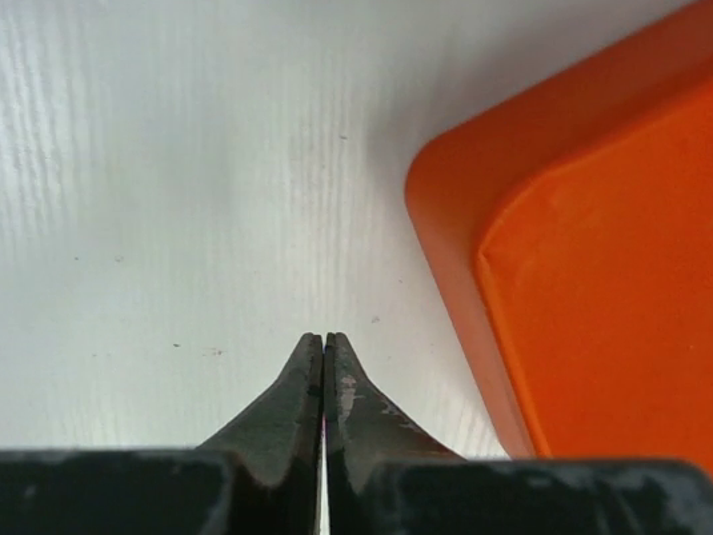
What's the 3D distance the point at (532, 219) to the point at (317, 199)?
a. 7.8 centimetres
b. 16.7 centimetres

a

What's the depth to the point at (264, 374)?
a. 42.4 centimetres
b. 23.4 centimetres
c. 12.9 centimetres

b

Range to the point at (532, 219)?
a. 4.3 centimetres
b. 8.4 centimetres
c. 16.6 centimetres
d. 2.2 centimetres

c

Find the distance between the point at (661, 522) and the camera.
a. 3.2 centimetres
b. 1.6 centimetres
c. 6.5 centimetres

a

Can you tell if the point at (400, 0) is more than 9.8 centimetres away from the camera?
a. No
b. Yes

b

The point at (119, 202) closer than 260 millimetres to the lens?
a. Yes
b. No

a

